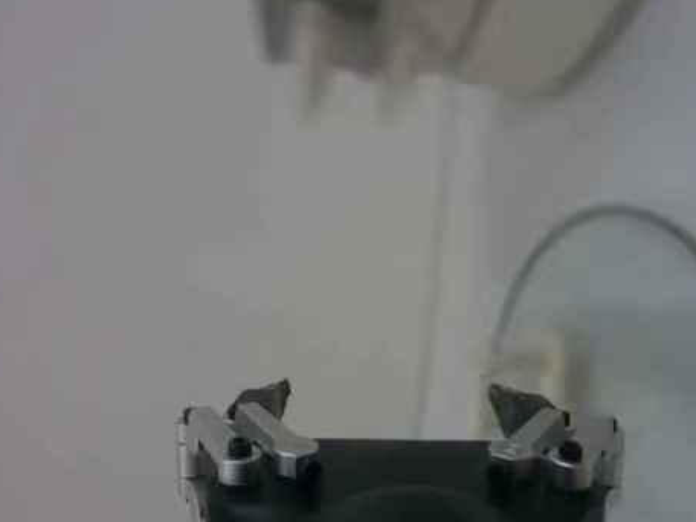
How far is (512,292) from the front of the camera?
425 mm

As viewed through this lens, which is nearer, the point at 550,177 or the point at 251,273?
the point at 550,177

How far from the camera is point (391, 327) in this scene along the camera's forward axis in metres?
0.67

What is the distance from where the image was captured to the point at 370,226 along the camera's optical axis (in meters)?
0.68

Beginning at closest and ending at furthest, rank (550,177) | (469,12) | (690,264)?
(690,264)
(469,12)
(550,177)

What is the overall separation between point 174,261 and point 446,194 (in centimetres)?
35.9

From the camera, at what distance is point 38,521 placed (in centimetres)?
61.5

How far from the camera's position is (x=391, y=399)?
26.13 inches

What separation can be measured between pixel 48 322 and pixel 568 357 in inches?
23.61

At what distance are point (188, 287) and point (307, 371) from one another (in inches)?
7.34

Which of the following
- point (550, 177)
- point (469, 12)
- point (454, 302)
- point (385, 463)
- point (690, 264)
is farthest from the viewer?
point (454, 302)

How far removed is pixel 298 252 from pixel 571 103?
39.7cm

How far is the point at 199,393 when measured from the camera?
642 mm

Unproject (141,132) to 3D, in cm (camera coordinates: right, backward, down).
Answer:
(-26.4, -65.7, -16.5)

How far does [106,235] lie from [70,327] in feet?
0.40

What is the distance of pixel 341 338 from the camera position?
26.10 inches

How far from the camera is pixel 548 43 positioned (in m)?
0.32

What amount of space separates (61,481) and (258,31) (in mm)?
623

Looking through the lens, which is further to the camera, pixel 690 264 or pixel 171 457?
pixel 171 457

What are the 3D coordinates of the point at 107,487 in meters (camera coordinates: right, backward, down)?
(-0.296, -0.625, 0.280)

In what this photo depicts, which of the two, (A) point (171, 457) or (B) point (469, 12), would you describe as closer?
(B) point (469, 12)

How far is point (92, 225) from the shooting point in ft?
2.11

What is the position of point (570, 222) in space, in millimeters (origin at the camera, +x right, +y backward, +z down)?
(155, -343, -27)
